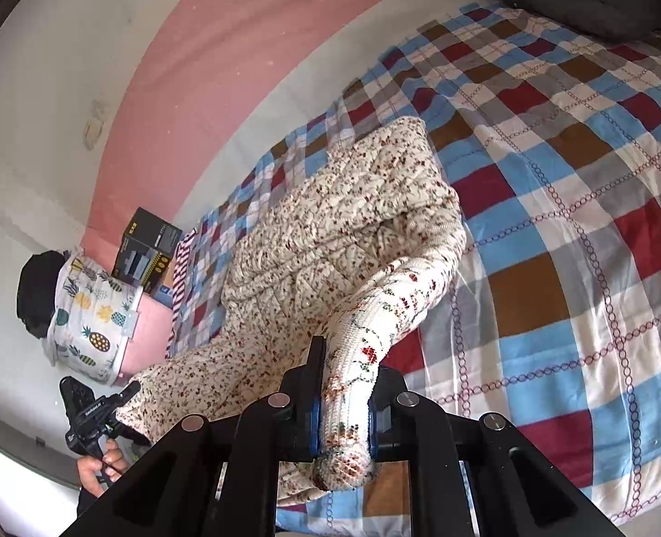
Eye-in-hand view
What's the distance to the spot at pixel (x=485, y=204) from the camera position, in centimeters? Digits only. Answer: 29.2
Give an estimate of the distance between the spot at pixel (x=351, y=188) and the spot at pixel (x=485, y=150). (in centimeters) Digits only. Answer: 20.1
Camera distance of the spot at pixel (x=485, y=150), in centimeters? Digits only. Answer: 32.4
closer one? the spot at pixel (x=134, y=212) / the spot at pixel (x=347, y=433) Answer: spot at pixel (x=347, y=433)
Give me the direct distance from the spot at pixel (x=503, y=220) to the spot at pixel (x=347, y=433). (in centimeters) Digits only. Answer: 28.9
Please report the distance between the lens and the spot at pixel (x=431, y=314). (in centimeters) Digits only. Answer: 28.9
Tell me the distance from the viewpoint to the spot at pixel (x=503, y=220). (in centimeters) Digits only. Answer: 26.6
